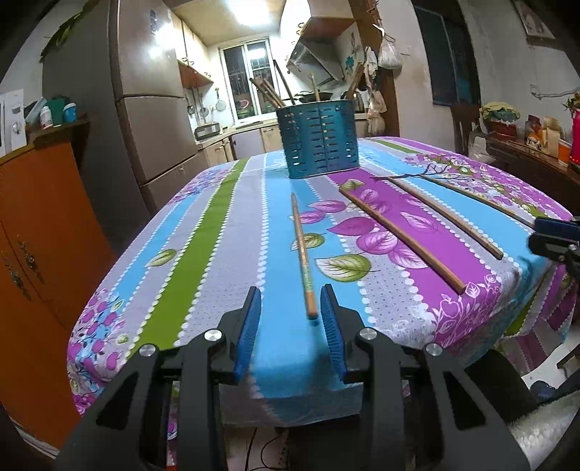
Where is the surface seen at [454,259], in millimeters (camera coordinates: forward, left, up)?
(153, -140, -17)

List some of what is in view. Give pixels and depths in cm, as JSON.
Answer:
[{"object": "holder", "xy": [319, 140], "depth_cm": 37.4}, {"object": "table", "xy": [203, 246], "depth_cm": 25.4}]

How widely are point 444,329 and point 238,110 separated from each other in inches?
145.29

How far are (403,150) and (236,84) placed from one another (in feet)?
10.94

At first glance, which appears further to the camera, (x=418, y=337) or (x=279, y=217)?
(x=279, y=217)

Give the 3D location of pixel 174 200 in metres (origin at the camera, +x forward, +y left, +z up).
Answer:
(0.469, 0.274, 0.092)

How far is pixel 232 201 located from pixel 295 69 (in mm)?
3198

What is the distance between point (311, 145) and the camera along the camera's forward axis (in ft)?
1.24

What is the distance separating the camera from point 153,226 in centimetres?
36.0

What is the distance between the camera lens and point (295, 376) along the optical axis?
0.11 m

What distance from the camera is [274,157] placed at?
0.66m

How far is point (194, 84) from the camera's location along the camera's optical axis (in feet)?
7.60

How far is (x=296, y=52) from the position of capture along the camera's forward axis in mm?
1830

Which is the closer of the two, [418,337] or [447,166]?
[418,337]

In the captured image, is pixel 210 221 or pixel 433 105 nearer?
pixel 210 221

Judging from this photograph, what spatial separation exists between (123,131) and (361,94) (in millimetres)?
1673

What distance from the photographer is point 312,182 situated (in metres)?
0.38

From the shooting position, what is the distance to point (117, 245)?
0.76m
